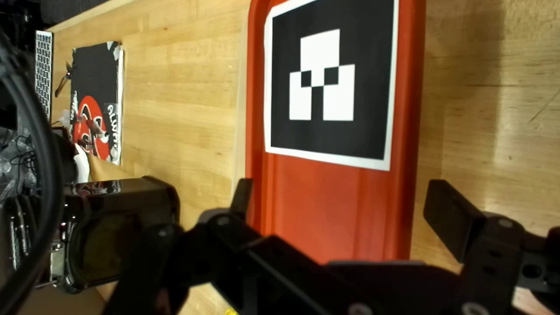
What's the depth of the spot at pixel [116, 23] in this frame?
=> Roughly 57.1cm.
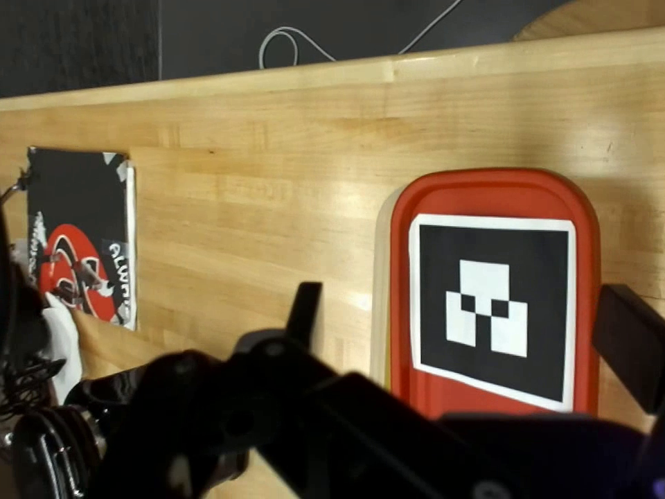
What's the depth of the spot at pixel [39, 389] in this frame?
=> Roughly 82.8cm.
